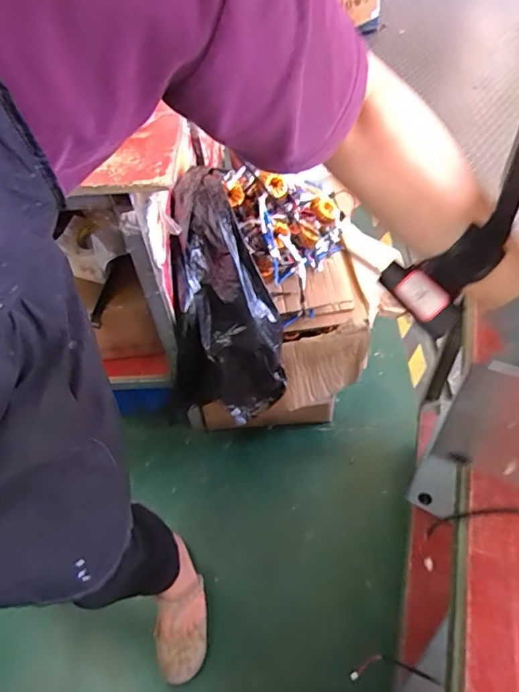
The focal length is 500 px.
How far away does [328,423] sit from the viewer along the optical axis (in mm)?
1307

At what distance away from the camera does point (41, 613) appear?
1085 millimetres

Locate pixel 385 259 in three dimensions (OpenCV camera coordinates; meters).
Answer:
(0.326, -0.223, 1.288)

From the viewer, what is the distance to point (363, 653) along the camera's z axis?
0.98 metres

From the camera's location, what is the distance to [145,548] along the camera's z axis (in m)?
0.74

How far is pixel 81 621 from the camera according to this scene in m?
1.08

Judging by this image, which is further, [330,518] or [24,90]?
[330,518]

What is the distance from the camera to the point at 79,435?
459 millimetres

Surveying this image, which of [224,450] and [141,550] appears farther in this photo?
[224,450]

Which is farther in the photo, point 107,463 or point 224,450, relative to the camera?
point 224,450

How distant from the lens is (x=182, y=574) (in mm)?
1052

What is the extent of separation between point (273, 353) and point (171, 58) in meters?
0.80

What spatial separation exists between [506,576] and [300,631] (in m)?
0.63

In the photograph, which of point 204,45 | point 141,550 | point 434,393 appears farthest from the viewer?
point 434,393

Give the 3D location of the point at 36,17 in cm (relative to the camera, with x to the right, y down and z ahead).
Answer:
(-7.4, -11.0, 16.6)

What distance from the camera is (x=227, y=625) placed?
1053mm

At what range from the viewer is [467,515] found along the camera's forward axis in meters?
0.59

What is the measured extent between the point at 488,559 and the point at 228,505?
28.86 inches

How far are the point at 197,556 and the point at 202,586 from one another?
0.251 ft

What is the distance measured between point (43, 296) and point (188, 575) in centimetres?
84.0

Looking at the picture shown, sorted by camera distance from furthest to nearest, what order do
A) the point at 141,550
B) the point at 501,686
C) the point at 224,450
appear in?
1. the point at 224,450
2. the point at 141,550
3. the point at 501,686

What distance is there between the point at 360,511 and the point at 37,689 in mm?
763

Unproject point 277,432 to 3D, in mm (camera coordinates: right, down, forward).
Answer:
(49, 228, 1314)
